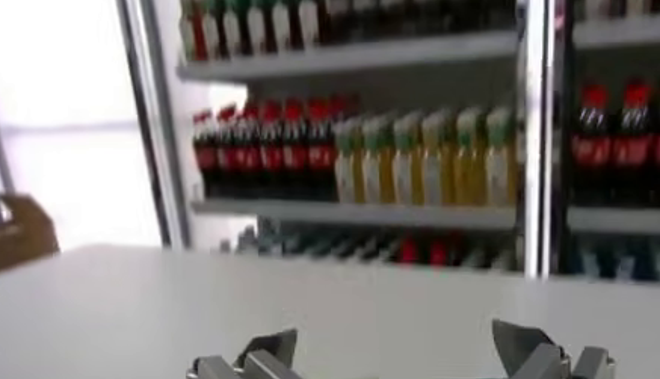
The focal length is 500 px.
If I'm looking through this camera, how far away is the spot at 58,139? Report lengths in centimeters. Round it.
273 centimeters.
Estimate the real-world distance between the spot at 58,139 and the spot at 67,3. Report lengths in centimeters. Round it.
68 centimeters.
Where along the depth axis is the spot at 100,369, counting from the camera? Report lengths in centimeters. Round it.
38 centimeters.
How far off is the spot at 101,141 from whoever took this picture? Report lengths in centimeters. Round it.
258 centimeters.
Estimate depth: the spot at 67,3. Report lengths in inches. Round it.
96 inches.
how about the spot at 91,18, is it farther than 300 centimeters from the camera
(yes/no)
No.
